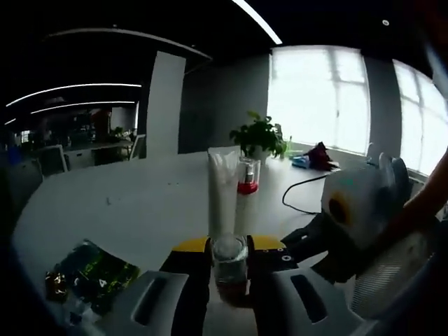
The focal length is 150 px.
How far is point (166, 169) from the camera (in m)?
0.740
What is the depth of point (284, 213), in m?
0.383
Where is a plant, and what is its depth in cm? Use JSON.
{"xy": [263, 134], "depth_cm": 90.4}
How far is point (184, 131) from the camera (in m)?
3.606
